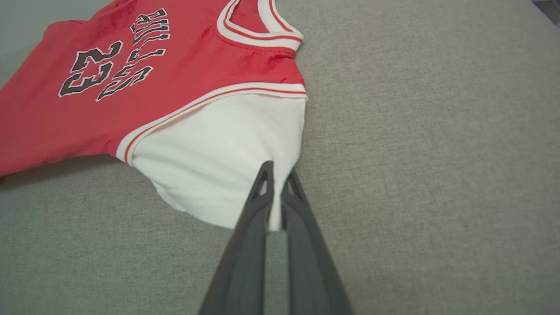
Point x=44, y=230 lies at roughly 19.2 centimeters from the camera.
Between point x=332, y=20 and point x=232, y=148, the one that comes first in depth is point x=232, y=148.
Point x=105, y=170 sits 20.0 centimeters from the camera.
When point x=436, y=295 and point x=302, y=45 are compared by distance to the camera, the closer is point x=436, y=295.
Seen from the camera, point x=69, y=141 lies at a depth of 19.2 centimeters.
